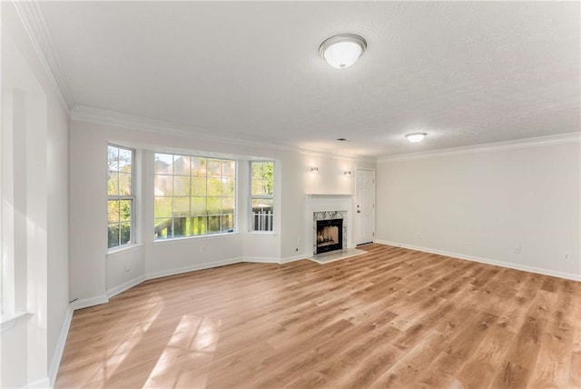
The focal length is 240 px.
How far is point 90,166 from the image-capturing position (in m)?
3.14

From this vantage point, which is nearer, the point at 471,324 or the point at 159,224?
the point at 471,324

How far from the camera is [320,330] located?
259cm

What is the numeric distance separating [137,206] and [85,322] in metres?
1.78

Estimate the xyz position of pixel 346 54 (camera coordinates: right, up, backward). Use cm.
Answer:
(40, 100, -172)

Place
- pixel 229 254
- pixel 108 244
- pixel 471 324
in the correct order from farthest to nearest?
pixel 229 254, pixel 108 244, pixel 471 324

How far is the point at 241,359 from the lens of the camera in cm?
214

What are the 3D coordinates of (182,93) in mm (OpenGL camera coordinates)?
(-1170, 1101, -2604)

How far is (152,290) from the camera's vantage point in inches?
141

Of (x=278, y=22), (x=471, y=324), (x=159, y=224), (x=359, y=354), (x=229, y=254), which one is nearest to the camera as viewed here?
(x=278, y=22)

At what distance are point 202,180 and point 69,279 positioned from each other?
242 cm

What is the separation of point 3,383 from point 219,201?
3554 millimetres

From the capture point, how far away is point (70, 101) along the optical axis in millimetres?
2760

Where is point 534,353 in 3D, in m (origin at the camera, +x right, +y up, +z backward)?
(2.29, -1.49, -2.25)

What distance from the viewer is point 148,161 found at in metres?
4.04

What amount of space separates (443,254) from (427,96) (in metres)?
4.56

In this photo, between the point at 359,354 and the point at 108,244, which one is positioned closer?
the point at 359,354

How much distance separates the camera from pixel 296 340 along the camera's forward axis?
241 centimetres

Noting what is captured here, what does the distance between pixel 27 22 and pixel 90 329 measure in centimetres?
277

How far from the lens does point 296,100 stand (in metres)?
2.78

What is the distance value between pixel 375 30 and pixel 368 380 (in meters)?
2.58

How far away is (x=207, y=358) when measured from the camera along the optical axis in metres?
2.14

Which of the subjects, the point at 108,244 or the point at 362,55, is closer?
the point at 362,55
